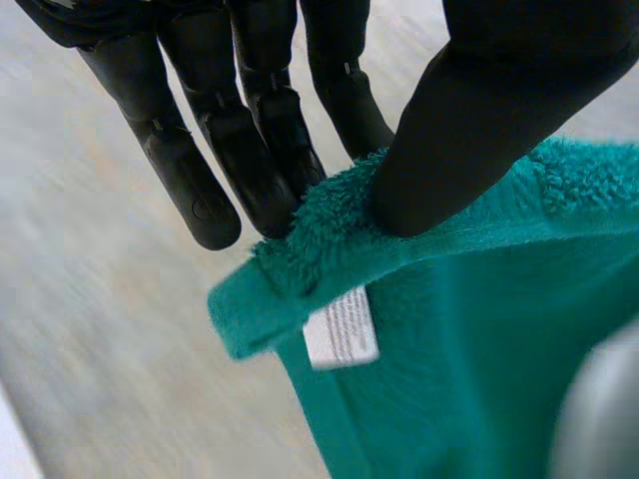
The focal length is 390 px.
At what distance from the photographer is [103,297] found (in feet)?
1.641

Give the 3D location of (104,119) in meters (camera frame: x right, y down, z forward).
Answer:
(-0.304, -0.174, 0.547)

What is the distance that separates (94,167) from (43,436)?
341mm

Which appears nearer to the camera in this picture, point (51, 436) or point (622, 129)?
point (51, 436)

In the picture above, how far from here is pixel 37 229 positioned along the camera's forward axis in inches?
19.92

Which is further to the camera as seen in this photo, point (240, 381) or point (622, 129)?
point (622, 129)

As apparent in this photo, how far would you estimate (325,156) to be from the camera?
1.920 ft

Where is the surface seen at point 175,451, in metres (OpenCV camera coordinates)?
(-0.178, 0.256, 0.476)

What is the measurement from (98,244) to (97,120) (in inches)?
7.06

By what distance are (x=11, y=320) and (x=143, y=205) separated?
0.692ft

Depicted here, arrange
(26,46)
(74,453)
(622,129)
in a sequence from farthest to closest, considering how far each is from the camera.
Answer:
(622,129) > (26,46) > (74,453)

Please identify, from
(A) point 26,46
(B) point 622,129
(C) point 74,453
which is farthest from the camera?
(B) point 622,129

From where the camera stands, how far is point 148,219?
0.528 meters

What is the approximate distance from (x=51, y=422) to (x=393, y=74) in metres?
0.676

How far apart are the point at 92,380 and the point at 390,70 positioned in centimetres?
61.7

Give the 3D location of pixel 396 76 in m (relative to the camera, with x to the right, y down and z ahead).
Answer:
(0.123, -0.269, 0.629)

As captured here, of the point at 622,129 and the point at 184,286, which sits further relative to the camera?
the point at 622,129

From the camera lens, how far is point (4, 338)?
0.475m

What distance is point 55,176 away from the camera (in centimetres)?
52.2

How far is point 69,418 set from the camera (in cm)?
46.7

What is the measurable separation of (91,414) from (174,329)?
13.6cm

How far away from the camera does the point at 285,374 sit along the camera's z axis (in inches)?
20.18

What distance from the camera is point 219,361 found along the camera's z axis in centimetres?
50.4
